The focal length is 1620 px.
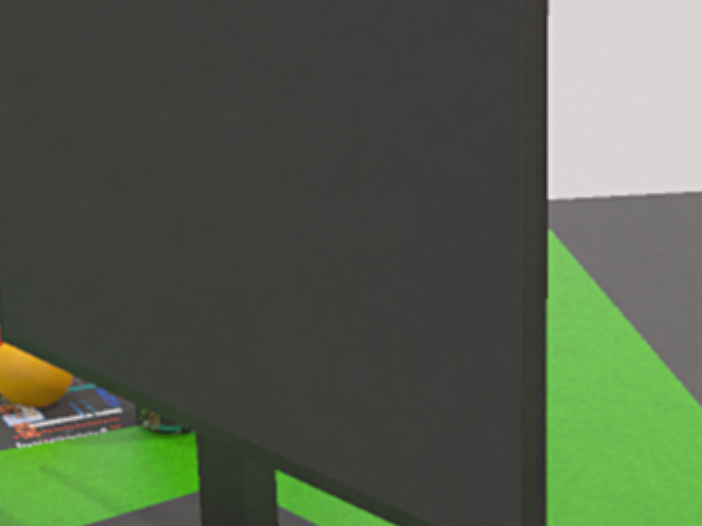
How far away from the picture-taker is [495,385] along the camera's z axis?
0.797 meters

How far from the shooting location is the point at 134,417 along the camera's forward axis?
4.445ft

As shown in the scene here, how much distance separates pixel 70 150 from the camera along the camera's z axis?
109.9 cm

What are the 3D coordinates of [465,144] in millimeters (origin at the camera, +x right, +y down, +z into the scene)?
(54, -56, 783)

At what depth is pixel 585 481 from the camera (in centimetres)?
119.3

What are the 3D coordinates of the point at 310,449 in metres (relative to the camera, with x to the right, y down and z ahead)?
(-0.023, 0.108, 0.934)

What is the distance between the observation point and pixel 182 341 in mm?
1027

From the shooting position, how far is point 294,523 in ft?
3.624

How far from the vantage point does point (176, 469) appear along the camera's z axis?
1.236 meters

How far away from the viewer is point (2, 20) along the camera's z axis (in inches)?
45.07
